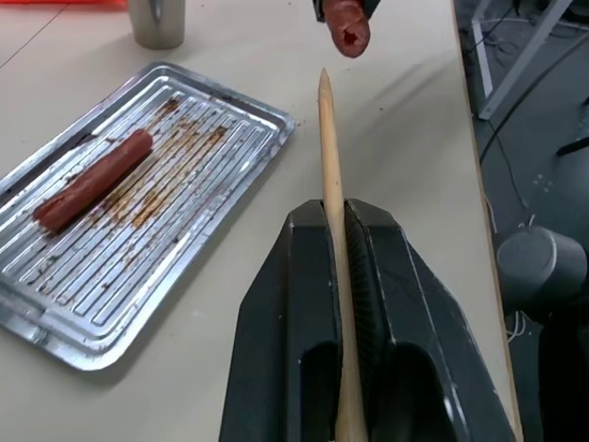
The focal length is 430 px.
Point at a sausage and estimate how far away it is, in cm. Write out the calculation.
Position in the image: (78, 195)
Edge pixels: (41, 225), (151, 137)
Apparent span = sqrt((151 - 41)^2 + (225 - 137)^2) = 141 px
Actual span ≈ 9.1 cm
Distance from the camera = focal length * actual span / apparent span = 430 * 9.1 / 141 = 27.8 cm
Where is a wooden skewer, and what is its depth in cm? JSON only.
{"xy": [348, 423], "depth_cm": 6.5}
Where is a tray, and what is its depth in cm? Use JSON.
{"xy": [75, 292], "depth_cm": 23.4}
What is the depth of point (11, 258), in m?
0.241
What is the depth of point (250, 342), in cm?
6.1
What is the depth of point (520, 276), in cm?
43.1
